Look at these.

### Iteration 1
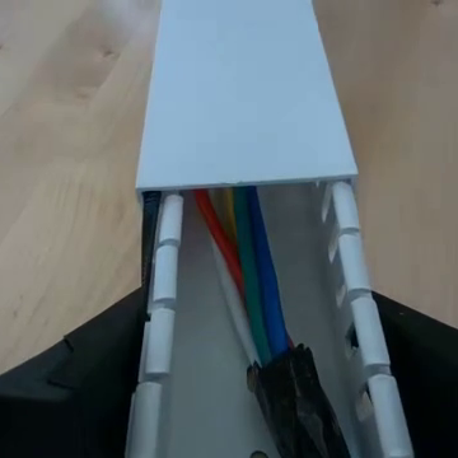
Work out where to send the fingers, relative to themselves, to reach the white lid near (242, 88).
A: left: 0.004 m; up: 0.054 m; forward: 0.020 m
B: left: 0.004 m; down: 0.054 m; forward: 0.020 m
A

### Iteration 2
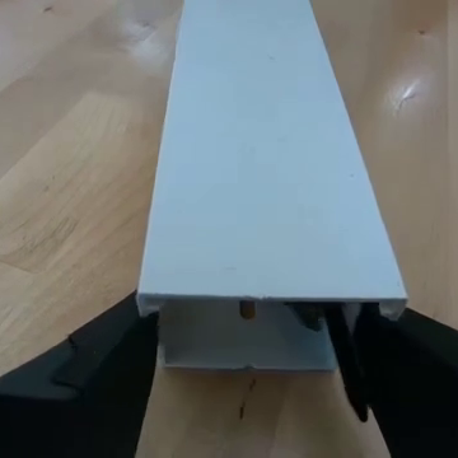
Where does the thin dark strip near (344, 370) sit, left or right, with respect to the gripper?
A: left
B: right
B
